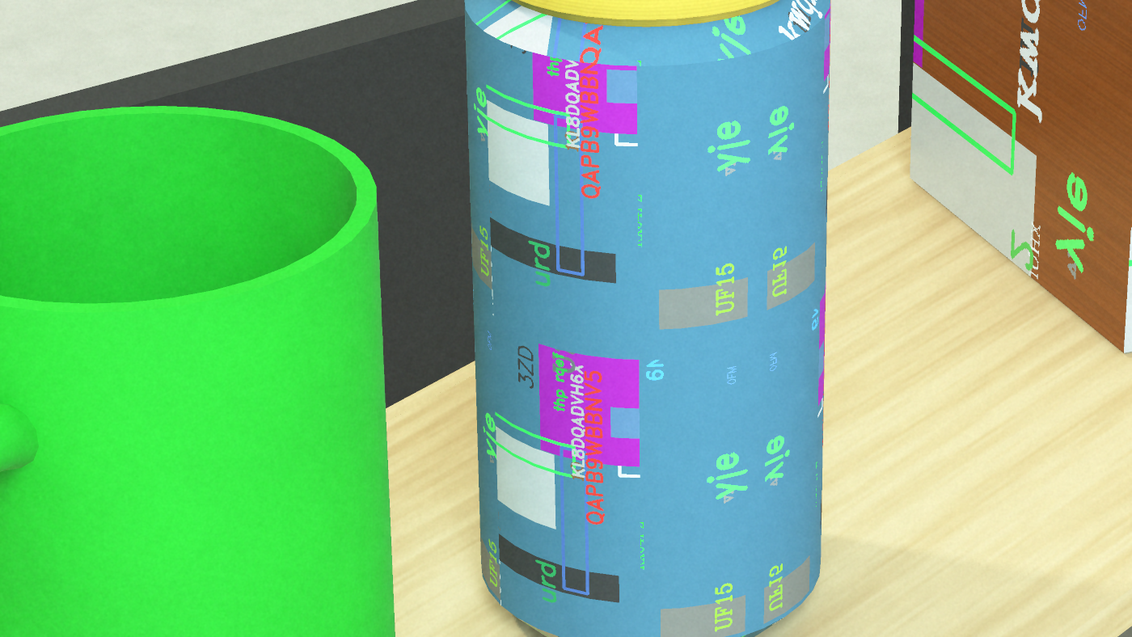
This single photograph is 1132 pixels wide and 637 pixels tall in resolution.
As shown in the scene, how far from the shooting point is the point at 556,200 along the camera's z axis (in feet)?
1.940

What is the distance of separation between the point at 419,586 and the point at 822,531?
0.077 meters

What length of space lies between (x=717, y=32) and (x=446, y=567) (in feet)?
0.436

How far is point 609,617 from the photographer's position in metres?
0.623

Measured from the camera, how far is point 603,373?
602 millimetres

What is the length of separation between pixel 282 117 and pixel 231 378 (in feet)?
1.864

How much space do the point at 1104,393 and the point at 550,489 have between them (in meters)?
0.154

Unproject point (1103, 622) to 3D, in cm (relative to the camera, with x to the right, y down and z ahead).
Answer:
(9.7, 5.5, 64.8)

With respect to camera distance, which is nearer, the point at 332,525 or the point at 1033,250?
the point at 332,525

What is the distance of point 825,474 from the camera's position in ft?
2.275

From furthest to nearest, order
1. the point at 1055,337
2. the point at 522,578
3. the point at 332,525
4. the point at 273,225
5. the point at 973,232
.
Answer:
1. the point at 973,232
2. the point at 1055,337
3. the point at 522,578
4. the point at 273,225
5. the point at 332,525

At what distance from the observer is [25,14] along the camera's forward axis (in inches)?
178.15

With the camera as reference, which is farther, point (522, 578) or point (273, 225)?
point (522, 578)

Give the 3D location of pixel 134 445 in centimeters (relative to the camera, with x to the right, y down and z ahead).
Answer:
(-6.3, 1.9, 52.1)

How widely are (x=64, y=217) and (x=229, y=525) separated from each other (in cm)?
7.6

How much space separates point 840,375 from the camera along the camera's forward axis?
731mm

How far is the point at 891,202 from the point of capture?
808 millimetres

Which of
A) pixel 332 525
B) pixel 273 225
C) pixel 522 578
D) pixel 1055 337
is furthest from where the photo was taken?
pixel 1055 337

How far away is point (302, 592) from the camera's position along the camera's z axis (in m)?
0.543

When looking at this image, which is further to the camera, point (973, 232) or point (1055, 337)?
point (973, 232)

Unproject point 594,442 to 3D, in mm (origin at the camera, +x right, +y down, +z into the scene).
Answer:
(5, 21, 608)

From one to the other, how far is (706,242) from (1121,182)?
6.34 inches

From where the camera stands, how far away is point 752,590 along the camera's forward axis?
625mm
